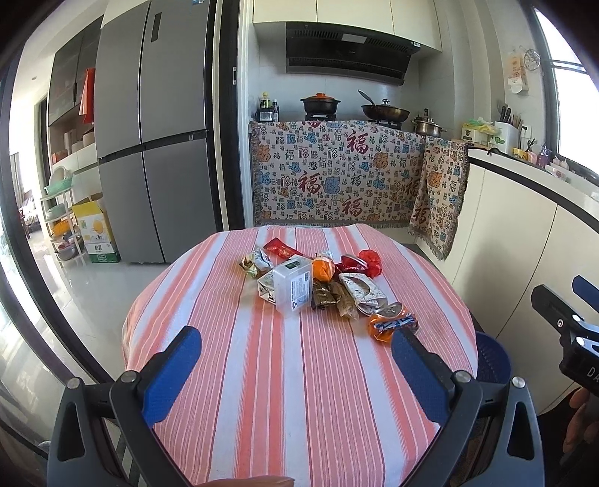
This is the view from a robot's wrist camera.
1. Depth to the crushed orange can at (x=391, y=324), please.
Looks like 13 inches.
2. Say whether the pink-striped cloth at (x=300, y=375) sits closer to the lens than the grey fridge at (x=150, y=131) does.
yes
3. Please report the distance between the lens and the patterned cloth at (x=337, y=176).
It's about 45 inches away.
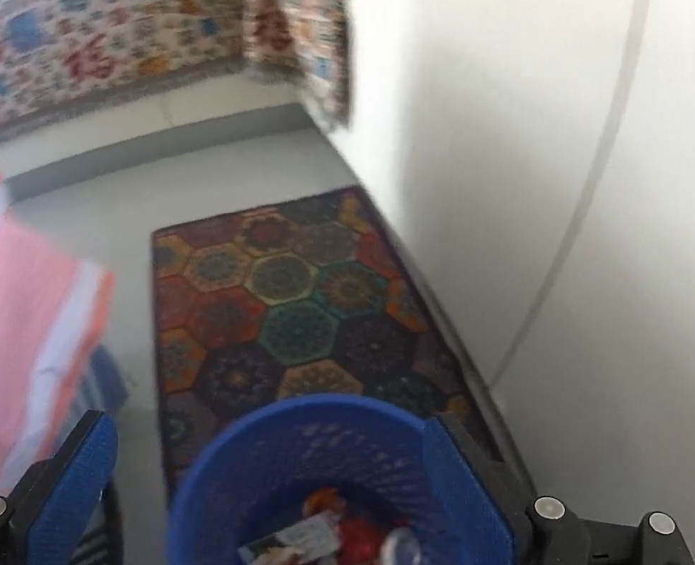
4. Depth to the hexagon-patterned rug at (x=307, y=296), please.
Looks like 31 inches.
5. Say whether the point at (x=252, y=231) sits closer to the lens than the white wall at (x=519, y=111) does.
no
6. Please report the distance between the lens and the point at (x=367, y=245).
It's about 34 inches away.
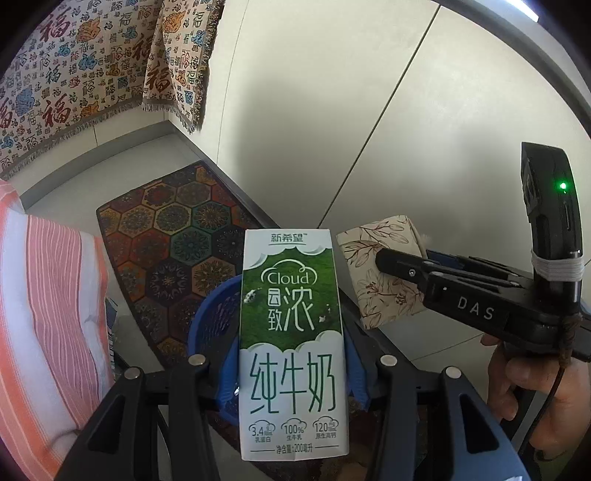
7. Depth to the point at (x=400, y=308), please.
Looks like 6 inches.
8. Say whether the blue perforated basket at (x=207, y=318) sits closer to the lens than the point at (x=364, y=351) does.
no
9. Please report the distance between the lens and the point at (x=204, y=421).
It's about 2 inches away.
